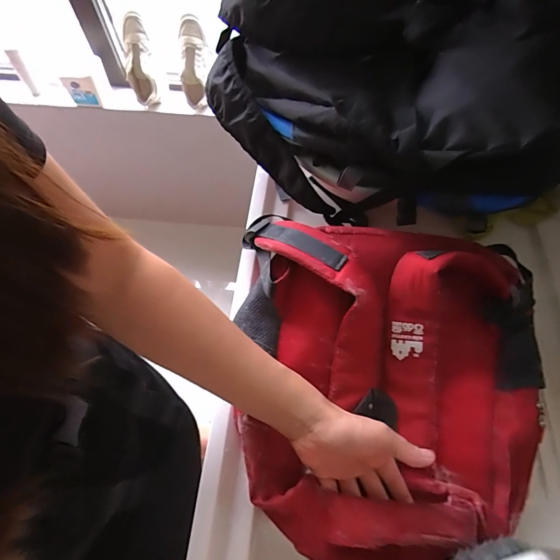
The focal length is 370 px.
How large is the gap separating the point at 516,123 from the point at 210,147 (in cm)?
105.9

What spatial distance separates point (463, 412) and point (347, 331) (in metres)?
0.16

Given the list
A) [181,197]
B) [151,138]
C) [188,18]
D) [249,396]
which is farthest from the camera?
[181,197]

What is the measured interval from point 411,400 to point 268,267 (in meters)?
0.22

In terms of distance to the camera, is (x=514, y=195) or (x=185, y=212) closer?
(x=514, y=195)

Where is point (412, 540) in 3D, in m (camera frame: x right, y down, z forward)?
(0.129, 0.252, 0.378)

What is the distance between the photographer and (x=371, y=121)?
0.38 m

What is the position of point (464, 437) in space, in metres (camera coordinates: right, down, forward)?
(0.202, 0.170, 0.412)

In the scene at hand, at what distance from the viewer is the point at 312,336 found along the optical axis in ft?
1.41

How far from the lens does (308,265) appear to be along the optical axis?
16.10 inches

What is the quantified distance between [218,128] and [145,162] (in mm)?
351

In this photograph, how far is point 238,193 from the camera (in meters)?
1.39

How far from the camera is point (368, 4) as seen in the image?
0.46m

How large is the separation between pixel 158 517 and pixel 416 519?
0.46 metres

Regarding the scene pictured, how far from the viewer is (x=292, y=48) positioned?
451 mm

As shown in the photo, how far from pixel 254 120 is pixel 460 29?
0.978 ft

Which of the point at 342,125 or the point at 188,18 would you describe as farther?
the point at 188,18

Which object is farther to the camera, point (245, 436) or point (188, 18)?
point (188, 18)

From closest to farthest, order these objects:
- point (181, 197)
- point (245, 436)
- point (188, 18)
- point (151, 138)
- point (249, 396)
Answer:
point (249, 396) < point (245, 436) < point (188, 18) < point (151, 138) < point (181, 197)

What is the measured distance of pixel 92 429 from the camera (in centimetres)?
36.7

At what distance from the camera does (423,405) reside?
424mm

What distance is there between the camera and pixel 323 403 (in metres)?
0.37

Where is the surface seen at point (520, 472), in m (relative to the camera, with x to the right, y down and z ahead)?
(0.257, 0.203, 0.405)
